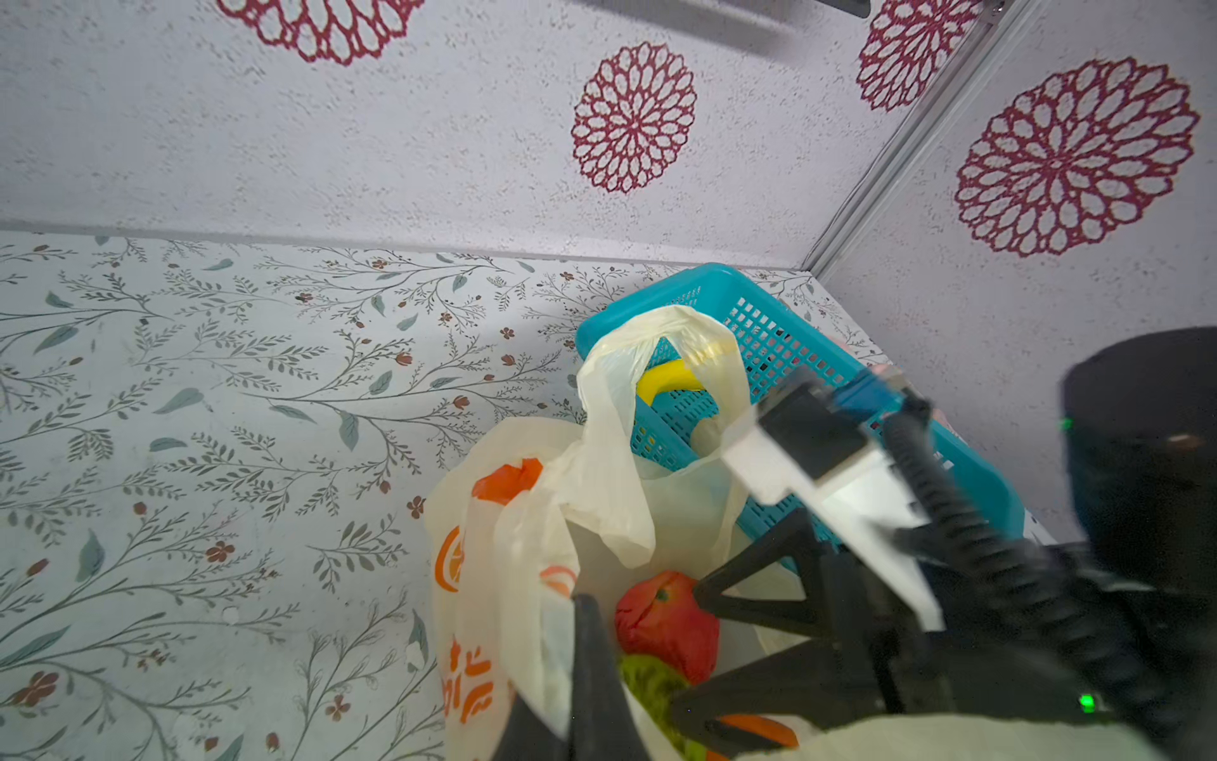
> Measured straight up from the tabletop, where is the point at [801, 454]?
230 mm
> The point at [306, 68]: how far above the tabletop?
160 mm
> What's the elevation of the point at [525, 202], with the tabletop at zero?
51 mm
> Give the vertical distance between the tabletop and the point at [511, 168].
91 mm
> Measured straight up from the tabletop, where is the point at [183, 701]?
0 mm
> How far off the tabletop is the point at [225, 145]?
82 mm
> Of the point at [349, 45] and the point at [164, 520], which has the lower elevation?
the point at [164, 520]
